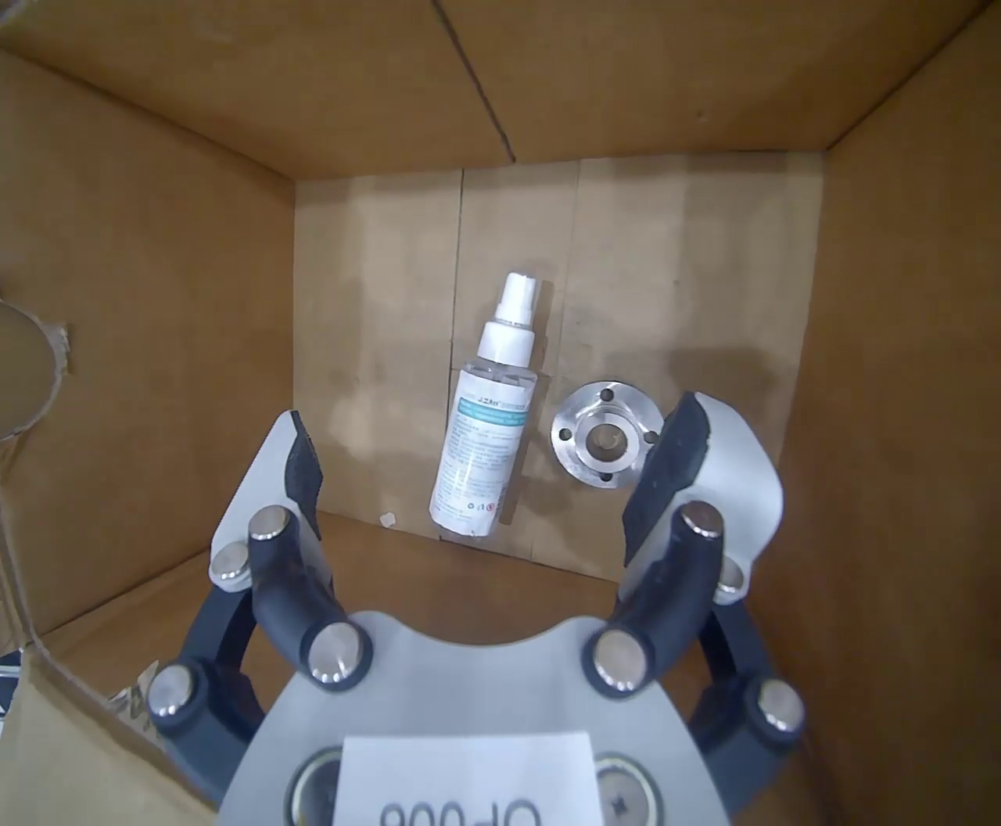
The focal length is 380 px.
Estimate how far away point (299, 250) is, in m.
0.239
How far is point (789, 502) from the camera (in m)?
0.155
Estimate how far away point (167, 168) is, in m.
0.163
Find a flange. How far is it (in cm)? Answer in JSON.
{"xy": [606, 429], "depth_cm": 17.6}
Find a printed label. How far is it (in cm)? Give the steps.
Pixel: (488, 417)
Edge pixels: (461, 534), (496, 383)
Apparent size = sqrt((496 - 461)^2 + (534 - 383)^2) = 155 px
True size ≈ 8.0 cm
Distance = focal length * true size / apparent size = 380 * 8.0 / 155 = 19.6 cm
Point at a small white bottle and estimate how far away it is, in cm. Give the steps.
Pixel: (495, 386)
Edge pixels: (455, 533), (525, 276)
Apparent size = sqrt((525 - 455)^2 + (533 - 276)^2) = 266 px
True size ≈ 13.2 cm
Distance = focal length * true size / apparent size = 380 * 13.2 / 266 = 18.9 cm
